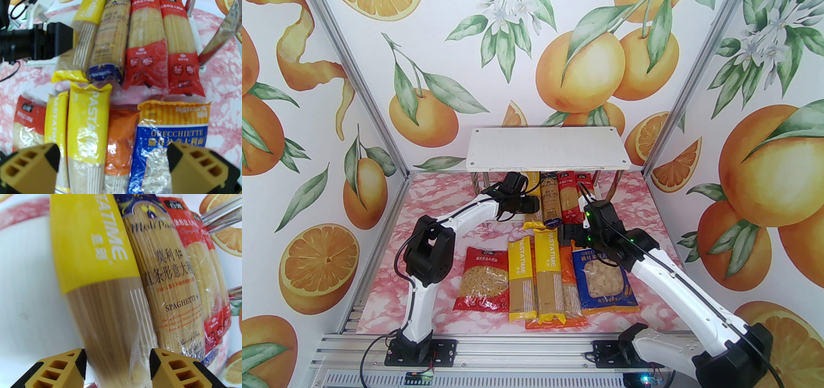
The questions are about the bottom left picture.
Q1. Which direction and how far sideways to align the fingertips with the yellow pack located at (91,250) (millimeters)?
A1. Left 14 mm

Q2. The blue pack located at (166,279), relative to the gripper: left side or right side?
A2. Right

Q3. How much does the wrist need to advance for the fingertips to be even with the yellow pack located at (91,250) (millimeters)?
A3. Approximately 39 mm

